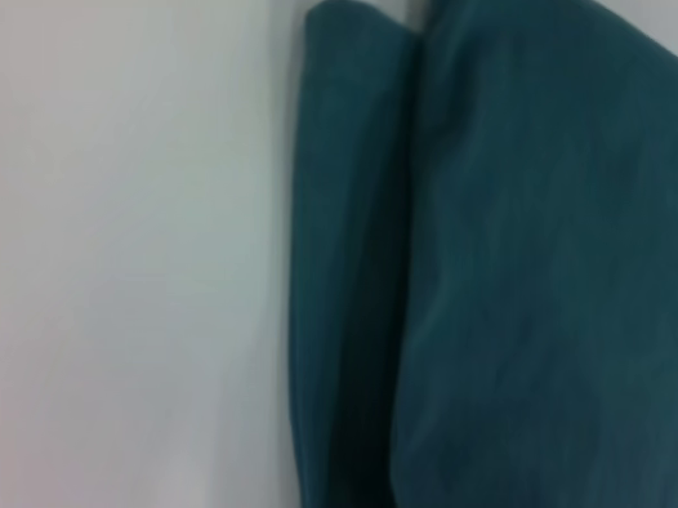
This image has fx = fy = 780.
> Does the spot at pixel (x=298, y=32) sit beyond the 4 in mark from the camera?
Yes
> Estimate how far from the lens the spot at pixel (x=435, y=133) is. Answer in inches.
I'd estimate 8.9 in.
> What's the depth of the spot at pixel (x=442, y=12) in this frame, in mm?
Somewhere near 235 mm.
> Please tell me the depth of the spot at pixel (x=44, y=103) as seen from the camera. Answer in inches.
It's 6.6 in away.
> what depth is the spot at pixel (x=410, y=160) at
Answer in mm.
That's 224 mm.
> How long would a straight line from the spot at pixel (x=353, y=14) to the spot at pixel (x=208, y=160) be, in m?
Approximately 0.064 m.
